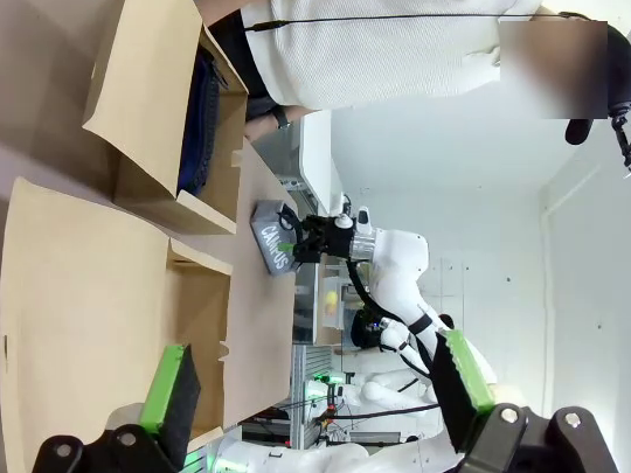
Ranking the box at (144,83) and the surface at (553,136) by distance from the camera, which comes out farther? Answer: Looks like the surface at (553,136).
